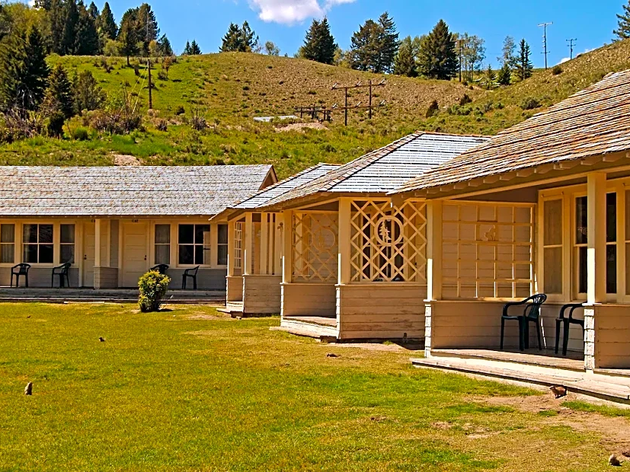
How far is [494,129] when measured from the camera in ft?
185

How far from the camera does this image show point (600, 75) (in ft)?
211

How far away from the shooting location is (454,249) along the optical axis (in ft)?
55.1

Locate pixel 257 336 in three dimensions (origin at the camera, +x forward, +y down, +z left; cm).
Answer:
(1747, 191, 110)

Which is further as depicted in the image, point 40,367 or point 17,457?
point 40,367

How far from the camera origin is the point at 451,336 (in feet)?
42.0

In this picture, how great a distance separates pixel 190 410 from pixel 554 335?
605 cm

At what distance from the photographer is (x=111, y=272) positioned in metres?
30.6

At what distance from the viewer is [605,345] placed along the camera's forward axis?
32.0 ft

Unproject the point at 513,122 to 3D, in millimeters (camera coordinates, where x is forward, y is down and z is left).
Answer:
(58276, -7150, -12519)

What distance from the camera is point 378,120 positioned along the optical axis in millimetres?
78574

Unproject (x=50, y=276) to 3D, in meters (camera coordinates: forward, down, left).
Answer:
(31.11, 1.38, 8.93)

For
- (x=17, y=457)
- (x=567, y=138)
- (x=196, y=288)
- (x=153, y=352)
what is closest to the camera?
(x=17, y=457)

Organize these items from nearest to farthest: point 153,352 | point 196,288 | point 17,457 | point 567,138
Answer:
1. point 17,457
2. point 567,138
3. point 153,352
4. point 196,288

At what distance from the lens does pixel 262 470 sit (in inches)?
261

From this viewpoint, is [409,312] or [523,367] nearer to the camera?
[523,367]

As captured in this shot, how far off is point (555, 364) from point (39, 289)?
2246 cm

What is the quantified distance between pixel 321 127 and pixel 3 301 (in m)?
45.2

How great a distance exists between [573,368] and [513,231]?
3.95m

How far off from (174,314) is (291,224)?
5.89 meters

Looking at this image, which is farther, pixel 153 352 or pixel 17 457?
pixel 153 352

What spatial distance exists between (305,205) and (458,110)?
2121 inches

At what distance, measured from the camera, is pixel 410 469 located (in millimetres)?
6568
